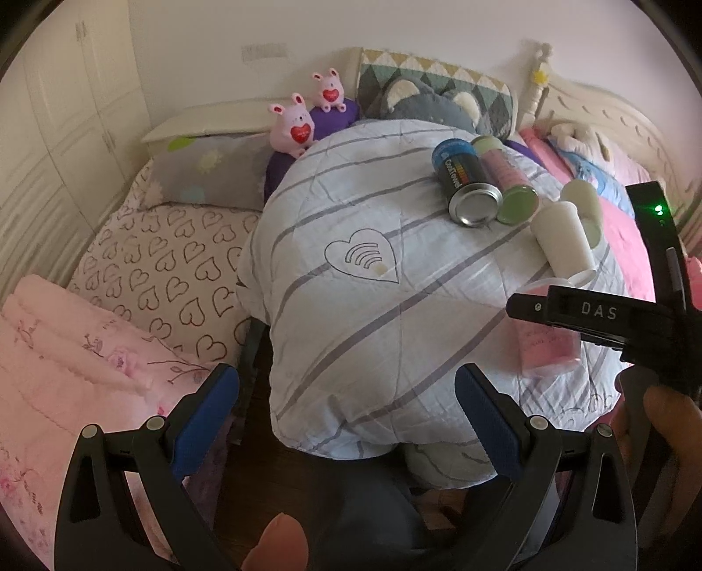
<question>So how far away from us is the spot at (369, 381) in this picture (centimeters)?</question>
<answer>19.5 cm.</answer>
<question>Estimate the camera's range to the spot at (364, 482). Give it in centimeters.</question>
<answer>30.4 cm.</answer>
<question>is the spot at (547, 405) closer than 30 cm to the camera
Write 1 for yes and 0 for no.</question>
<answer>1</answer>
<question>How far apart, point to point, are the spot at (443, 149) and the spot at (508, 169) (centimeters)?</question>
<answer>8.8 cm.</answer>
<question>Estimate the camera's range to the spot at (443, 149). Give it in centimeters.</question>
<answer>29.4 cm.</answer>
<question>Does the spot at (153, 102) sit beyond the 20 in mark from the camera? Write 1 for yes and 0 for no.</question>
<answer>1</answer>
